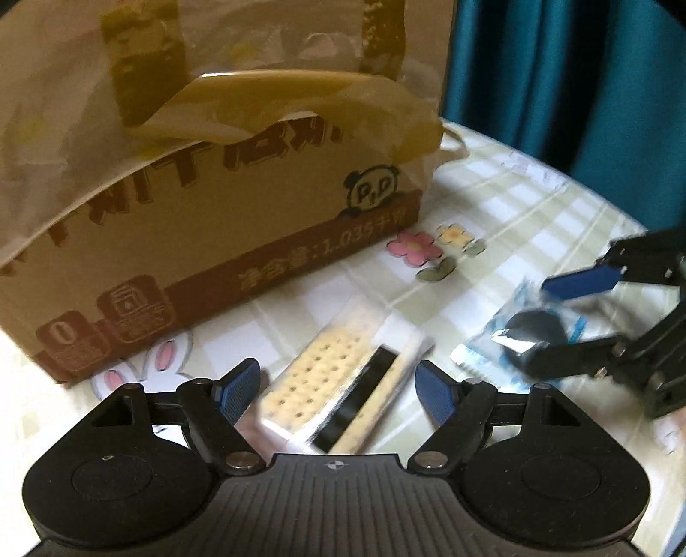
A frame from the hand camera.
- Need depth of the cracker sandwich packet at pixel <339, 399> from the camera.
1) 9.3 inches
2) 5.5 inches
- 2
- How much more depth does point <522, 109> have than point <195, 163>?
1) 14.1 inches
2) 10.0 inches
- 1
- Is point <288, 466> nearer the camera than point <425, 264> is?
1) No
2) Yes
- 2
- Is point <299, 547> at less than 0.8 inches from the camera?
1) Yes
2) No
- 2
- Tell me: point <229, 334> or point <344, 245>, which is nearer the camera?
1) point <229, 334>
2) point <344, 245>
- 1
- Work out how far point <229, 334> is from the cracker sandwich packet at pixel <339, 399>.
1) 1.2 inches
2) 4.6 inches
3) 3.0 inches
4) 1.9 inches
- 3
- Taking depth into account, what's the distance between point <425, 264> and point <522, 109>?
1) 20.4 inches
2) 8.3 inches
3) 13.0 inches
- 1
